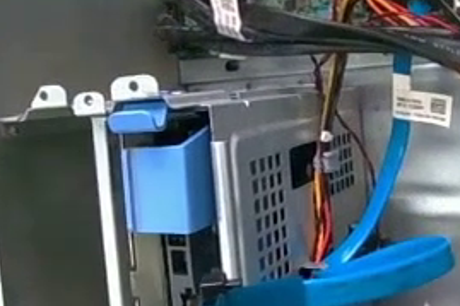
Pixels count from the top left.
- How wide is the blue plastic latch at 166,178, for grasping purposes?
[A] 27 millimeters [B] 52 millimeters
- A
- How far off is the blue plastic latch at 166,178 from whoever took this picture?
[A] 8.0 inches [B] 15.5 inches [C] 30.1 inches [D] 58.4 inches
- A
